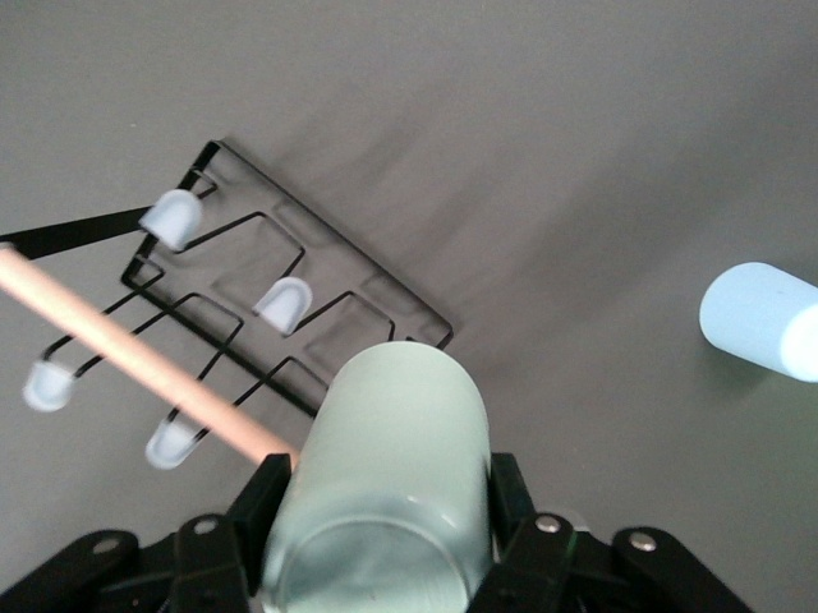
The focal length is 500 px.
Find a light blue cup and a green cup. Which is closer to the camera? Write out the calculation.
Light blue cup: pixel (761, 319), depth ≈ 34.3 cm
Green cup: pixel (390, 460), depth ≈ 12.4 cm
Compare the depths: 12.4 < 34.3
Closer to the camera: green cup
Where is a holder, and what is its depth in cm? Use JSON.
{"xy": [382, 287], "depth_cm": 38.8}
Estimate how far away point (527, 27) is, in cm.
33.8
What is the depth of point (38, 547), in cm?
44.6
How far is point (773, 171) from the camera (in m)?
0.372
